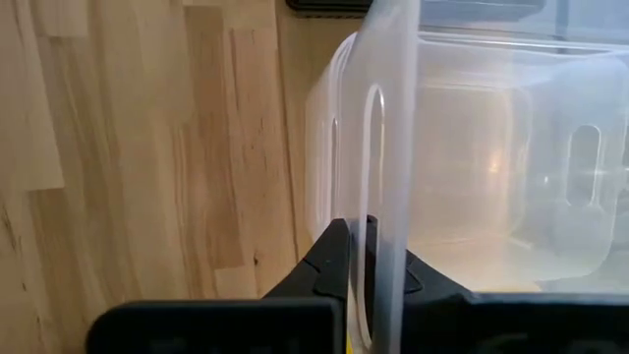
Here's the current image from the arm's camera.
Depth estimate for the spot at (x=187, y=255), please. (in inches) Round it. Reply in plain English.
From the lens, the spot at (x=187, y=255) is about 14 inches away.
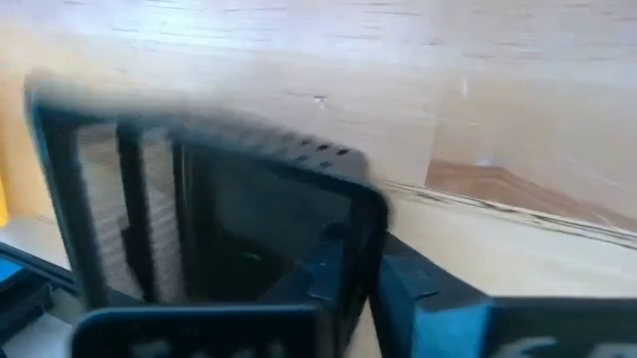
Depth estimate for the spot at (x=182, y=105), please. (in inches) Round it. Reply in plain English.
From the lens, the spot at (x=182, y=105) is about 6 inches away.
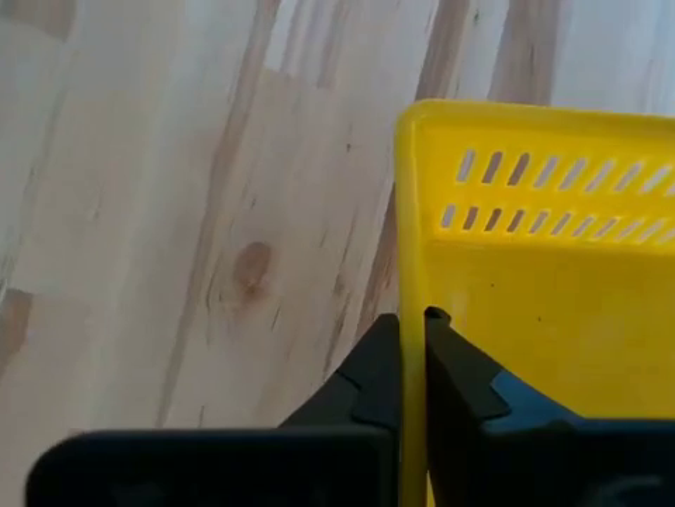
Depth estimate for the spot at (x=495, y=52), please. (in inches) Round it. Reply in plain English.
From the lens, the spot at (x=495, y=52) is about 11 inches away.
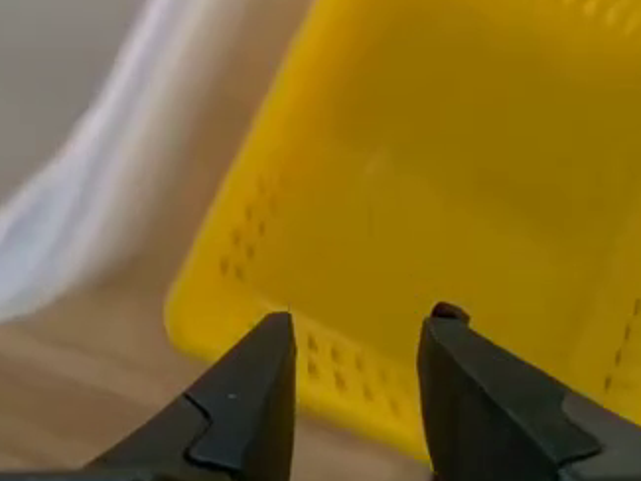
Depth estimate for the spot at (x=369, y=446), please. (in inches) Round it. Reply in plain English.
From the lens, the spot at (x=369, y=446) is about 14 inches away.
